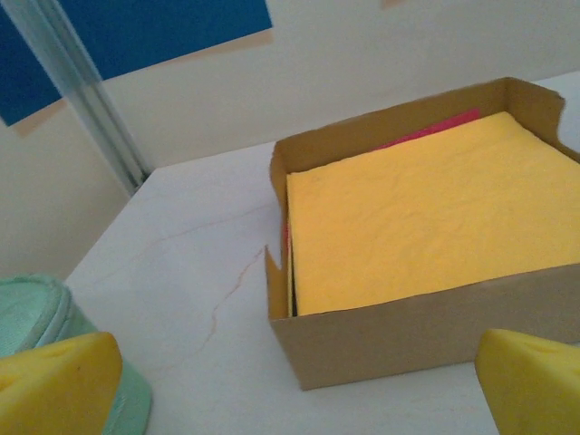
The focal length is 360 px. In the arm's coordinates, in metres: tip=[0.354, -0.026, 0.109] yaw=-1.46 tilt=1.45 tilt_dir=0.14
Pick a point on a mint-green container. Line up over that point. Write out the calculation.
Mint-green container: at (32, 313)
Going straight down, the gripper lands: below the picture
Gap right in the picture ≈ -0.121 m
Gap up in the picture ≈ 0.046 m
Picture right, in the arm's axes = (cos(yaw), sin(yaw)) = (cos(-1.46), sin(-1.46)) = (0.111, -0.994)
Picture up, in the arm's axes = (-sin(yaw), cos(yaw)) = (0.994, 0.111)
Move = gap right · picture right + gap up · picture up = -0.121 · (0.111, -0.994) + 0.046 · (0.994, 0.111) = (0.032, 0.125) m
New position = tip + move = (0.354, -0.026) + (0.032, 0.125) = (0.386, 0.099) m
Distance to move = √(0.032² + 0.125²) = 0.129 m
Already lined up (within 0.02 m)? 0.129 ≥ 0.02, so no
